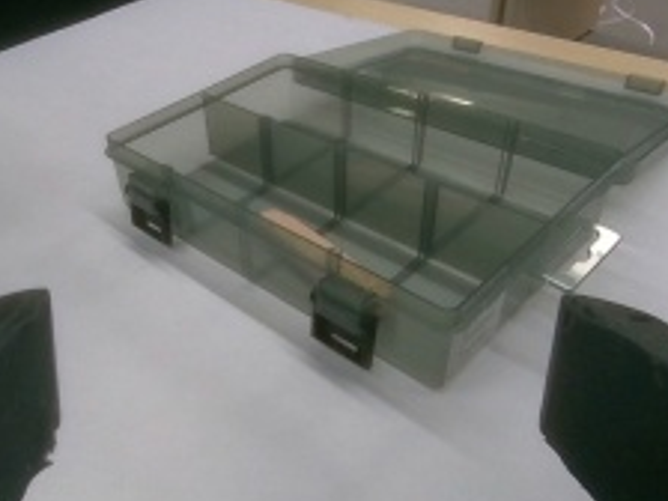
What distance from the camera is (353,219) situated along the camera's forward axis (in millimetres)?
315

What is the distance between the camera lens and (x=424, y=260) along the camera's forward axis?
0.961 ft

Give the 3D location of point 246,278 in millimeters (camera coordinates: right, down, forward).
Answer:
(-40, 13, 285)

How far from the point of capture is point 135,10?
1.848 feet

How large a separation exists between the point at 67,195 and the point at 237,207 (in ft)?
0.45

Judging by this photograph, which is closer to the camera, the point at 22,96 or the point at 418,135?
the point at 418,135

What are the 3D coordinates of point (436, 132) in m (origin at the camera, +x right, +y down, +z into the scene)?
(0.050, -0.059, 0.342)

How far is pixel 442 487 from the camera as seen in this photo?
0.21 m

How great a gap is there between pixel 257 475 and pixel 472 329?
0.09 m

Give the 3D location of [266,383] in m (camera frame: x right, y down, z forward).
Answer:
(-0.026, 0.050, 0.241)

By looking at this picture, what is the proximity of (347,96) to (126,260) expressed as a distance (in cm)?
15.5

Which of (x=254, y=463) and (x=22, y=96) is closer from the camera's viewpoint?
(x=254, y=463)

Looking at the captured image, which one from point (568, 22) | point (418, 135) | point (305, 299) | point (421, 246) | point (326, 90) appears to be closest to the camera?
point (305, 299)

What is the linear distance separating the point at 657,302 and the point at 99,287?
0.23 metres

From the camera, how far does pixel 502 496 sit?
20.8cm

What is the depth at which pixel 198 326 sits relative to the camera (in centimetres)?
26.4

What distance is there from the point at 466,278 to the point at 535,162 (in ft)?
0.23

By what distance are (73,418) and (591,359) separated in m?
0.19

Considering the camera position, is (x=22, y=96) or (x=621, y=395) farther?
(x=22, y=96)

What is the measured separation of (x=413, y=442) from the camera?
0.22m

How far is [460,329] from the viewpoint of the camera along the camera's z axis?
214mm

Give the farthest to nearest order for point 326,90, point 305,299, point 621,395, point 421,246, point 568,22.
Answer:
point 568,22
point 326,90
point 421,246
point 305,299
point 621,395

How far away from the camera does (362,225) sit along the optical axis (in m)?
0.31
